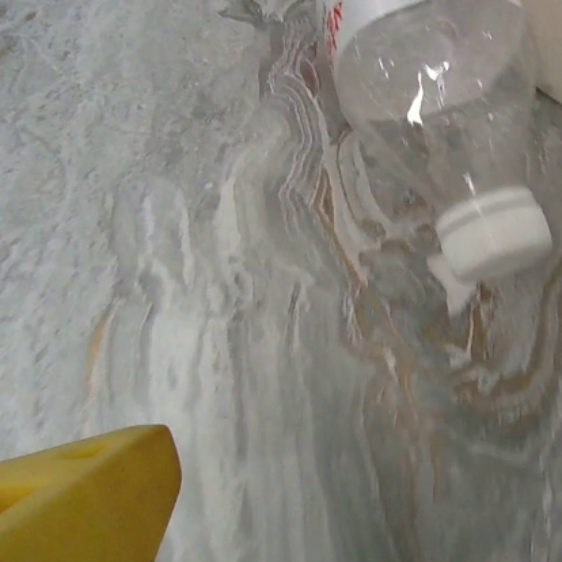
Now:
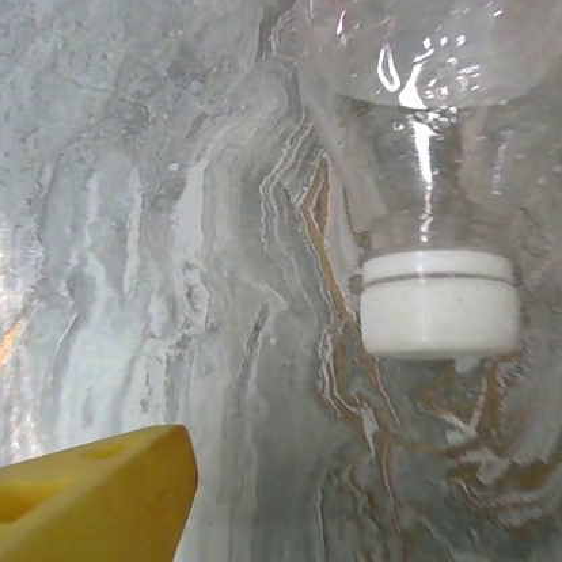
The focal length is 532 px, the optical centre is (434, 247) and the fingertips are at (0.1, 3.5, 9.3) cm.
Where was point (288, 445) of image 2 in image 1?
[331, 383]
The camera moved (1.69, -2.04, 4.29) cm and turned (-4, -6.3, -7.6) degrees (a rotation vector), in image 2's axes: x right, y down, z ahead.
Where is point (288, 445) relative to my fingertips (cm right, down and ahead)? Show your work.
In image 1: (331, 383)
Lens distortion: small
With the camera's turn undone = (331, 383) rotated by (4, 6.3, 7.6) degrees = (378, 332)
Shift in y = 332 - 445 = -113 px
Pixels from centre = 332 - 247 = 85 px
Depth = (focal length * move down - pixels from centre * move ahead) / shift = (532 * (-2.04) - 85 * 4.29) / (-113) = (-1085.28 - 364.65) / (-113) = -1449.93 / (-113) = 12.8 cm
Right of the camera = (x - centre x) * depth / focal length = (288 - 434) * 12.8 / 532 = -3.5 cm
Down from the camera = (y - centre y) * depth / focal length = (445 - 247) * 12.8 / 532 = 4.8 cm
Offset = (right, down, depth) - fingertips = (-3.5, 4.8, 12.8) - (0.1, 3.5, 9.3) = (-3.6, 1.3, 3.5) cm
Is that point where the fingertips would close? no
